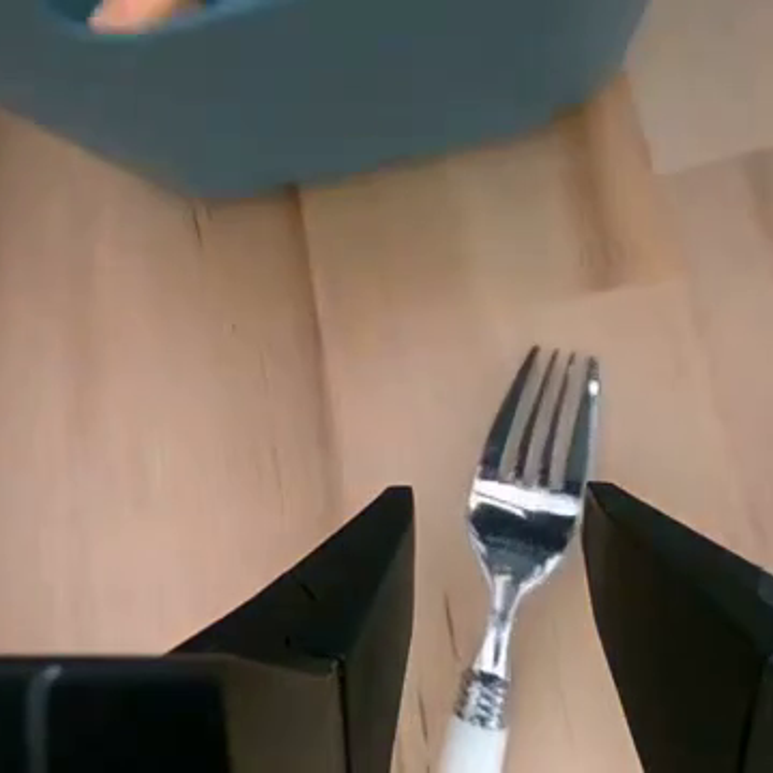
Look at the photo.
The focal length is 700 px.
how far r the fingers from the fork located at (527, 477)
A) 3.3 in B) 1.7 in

B)

